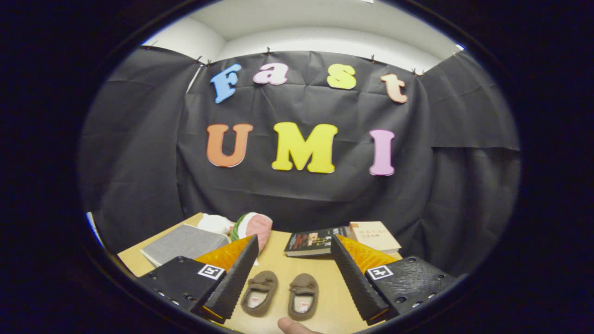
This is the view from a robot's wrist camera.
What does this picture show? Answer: It shows a gripper's two jaws over a wooden table with a pair of small brown shoes and other items, in front of a black cloth with colorful letters.
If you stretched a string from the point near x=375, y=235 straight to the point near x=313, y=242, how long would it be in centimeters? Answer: 26.0
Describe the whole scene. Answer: A wide-angle view shows a light wooden table with a pair of small brown shoes, a flat gray item, a pink and green plush-looking object, and book-like items on the right. Two black gripper jaws with orange parts and square markers reach in from the bottom, and a fingertip shows at the lower edge. Behind the table, a black cloth backdrop carries colorful letters spelling "Fast UMI".
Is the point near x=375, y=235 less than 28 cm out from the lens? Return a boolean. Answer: false
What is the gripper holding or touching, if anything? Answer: The gripper's jaws are open and it isn't holding anything.
